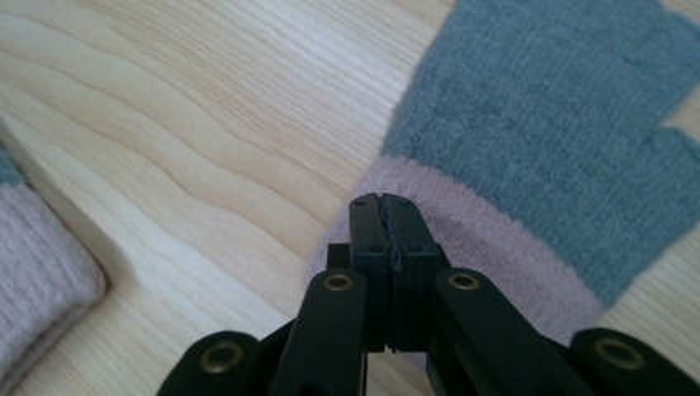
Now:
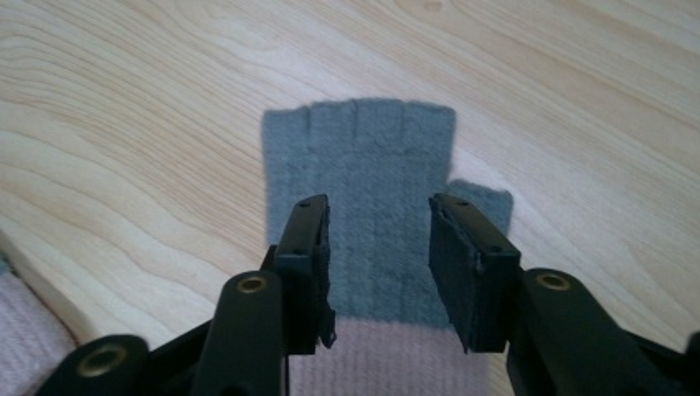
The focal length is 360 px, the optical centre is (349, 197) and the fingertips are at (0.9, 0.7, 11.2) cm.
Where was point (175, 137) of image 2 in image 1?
[230, 35]
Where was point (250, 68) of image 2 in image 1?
out of view
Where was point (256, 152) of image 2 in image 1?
[336, 58]
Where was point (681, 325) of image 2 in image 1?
out of view
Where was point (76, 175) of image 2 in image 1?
[107, 75]
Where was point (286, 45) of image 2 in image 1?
out of view
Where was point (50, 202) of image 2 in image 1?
[74, 105]
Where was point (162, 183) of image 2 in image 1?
[214, 90]
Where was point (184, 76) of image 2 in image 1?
out of view
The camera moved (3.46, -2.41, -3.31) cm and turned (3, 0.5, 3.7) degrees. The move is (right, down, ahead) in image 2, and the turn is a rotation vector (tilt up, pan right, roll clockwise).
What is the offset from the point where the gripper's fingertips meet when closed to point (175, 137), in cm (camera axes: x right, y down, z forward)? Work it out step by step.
Same point in image 1: (230, 35)
Lens distortion: small
Without the rotation = (230, 35) rotated by (-3, -0.5, -3.7) degrees = (220, 65)
Disparity in y = 65 - 137 = -72 px
Pixels from centre = 65 - 197 = -132 px
Depth = (focal length × move down - pixels from centre × move ahead) / disparity = (360 × (-2.41) - (-132) × (-3.31)) / (-72) = (-867.6 - 436.92) / (-72) = -1304.52 / (-72) = 18.1 cm
Right of the camera = (x - centre x) × depth / focal length = (175 - 349) × 18.1 / 360 = -8.7 cm
Down from the camera = (y - centre y) × depth / focal length = (137 - 197) × 18.1 / 360 = -3.0 cm
From the fingertips = (right, down, depth) - fingertips = (-8.7, -3.0, 18.1) - (0.9, 0.7, 11.2) = (-9.6, -3.7, 6.9) cm
Between the fingers? no
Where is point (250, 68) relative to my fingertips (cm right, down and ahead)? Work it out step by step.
Same point in image 1: out of view, so can't triangulate
Depth by eye ≈ 18.6 cm
Right of the camera = (x - centre x) × depth / focal length = (250 - 349) × 18.6 / 360 = -5.1 cm
Down from the camera = (y - centre y) × depth / focal length = (68 - 197) × 18.6 / 360 = -6.7 cm
From the fingertips = (right, down, depth) - fingertips = (-5.1, -6.7, 18.6) - (0.9, 0.7, 11.2) = (-6.0, -7.4, 7.4) cm
Between the fingers? no
